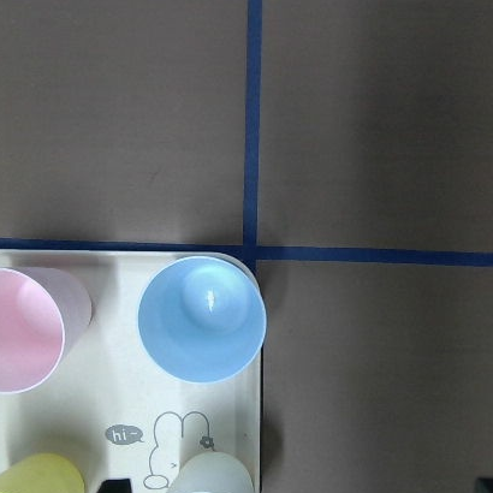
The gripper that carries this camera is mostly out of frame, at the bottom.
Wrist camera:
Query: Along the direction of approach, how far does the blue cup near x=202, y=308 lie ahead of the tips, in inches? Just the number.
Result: 9.9
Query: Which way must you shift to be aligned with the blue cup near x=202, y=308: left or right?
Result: left
